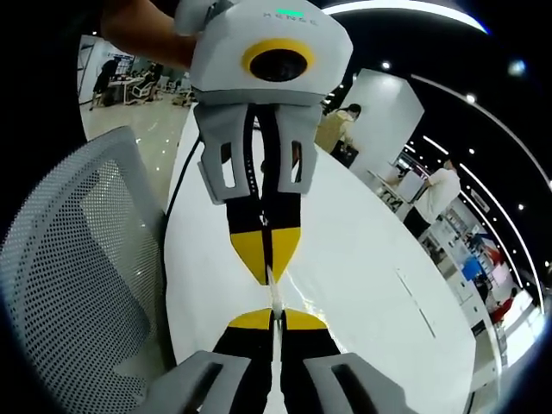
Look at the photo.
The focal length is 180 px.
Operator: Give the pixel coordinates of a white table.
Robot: 362,276
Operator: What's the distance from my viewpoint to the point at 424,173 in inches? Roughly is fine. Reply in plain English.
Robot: The distance between the lens and the point at 424,173 is 136 inches.
